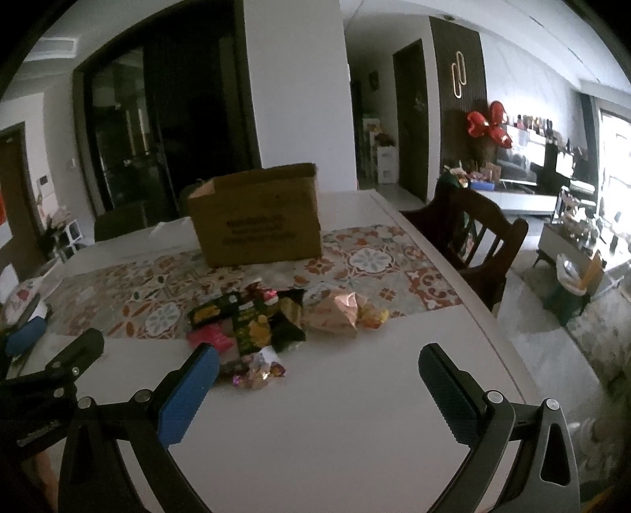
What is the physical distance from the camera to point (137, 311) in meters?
0.354

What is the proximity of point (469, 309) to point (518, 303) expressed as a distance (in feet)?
4.847

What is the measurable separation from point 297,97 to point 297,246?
4.033 ft

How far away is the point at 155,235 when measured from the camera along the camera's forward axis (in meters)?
0.675

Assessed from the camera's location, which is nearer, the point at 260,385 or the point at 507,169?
the point at 260,385

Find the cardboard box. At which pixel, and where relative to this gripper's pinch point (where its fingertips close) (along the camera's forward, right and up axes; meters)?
(256, 217), offset (0.259, -0.106, 0.126)

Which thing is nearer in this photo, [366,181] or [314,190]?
[314,190]

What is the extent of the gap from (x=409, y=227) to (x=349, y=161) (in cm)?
109.8

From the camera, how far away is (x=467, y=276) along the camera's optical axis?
0.411m

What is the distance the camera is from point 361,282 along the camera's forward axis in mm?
371

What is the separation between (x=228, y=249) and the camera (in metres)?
0.422

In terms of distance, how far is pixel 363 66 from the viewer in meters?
2.981

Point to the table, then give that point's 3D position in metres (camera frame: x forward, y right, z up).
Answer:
(335, 414), at (0.204, 0.015, -0.137)

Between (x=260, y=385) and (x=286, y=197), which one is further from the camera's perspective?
(x=286, y=197)

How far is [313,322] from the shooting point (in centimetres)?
28.0

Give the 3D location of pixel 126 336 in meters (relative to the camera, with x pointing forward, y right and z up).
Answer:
(0.300, -0.323, -0.108)

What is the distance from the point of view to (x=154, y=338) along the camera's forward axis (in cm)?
29.9

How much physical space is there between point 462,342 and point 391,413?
129 millimetres

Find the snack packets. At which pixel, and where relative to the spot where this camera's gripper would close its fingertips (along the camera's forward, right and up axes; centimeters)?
(260, 324), offset (16.0, -7.4, -2.8)

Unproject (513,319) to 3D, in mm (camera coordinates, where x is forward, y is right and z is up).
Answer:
(1134, 1204, -297)
